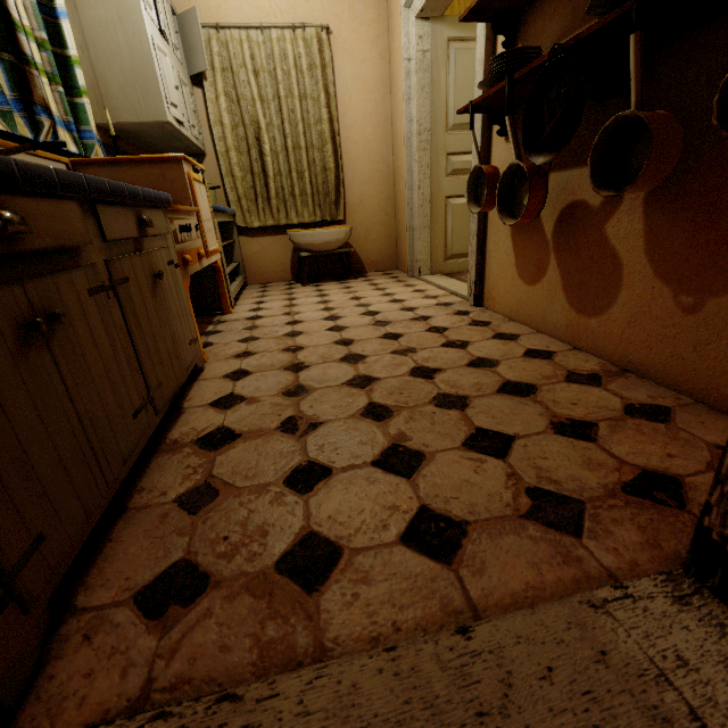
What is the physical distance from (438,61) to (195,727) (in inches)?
162

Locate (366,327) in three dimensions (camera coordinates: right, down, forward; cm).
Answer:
(2, -24, 232)

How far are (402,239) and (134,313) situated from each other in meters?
3.50

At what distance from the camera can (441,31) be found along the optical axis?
3027mm

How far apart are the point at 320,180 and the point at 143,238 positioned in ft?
10.0

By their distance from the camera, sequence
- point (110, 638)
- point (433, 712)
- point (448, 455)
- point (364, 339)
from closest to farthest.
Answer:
point (433, 712), point (110, 638), point (448, 455), point (364, 339)

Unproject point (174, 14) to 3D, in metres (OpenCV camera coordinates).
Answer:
(-1.67, -3.09, 3.22)

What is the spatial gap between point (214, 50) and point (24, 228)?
388 centimetres

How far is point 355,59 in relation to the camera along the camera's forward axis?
3689 mm

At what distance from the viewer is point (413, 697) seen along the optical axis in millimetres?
516

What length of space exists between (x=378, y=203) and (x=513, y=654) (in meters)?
4.33

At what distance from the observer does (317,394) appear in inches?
58.7

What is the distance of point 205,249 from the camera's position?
231 cm

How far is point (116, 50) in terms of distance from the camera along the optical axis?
233 cm

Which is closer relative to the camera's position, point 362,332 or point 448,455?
point 448,455

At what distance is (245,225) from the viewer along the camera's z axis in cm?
395

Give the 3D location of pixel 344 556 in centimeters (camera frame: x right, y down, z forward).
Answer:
(-4, 41, 77)

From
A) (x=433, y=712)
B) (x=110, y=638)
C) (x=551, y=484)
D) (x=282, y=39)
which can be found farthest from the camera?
(x=282, y=39)

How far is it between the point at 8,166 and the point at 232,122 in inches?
144

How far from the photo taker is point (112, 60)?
2344 millimetres

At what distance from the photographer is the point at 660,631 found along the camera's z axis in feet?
1.87

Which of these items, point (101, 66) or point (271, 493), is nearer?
point (271, 493)
